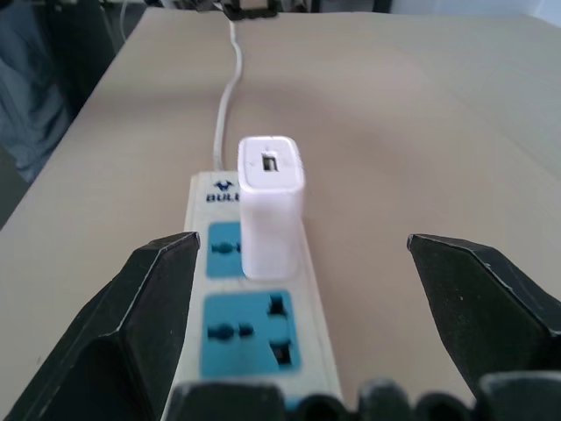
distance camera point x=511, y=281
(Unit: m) around 0.066 metres
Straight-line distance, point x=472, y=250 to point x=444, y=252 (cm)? around 0.9 centimetres
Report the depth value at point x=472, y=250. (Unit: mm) around 75 millimetres
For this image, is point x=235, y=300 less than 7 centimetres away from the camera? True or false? false
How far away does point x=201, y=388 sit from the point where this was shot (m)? around 0.050 metres
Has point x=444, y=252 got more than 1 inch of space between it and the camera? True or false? true
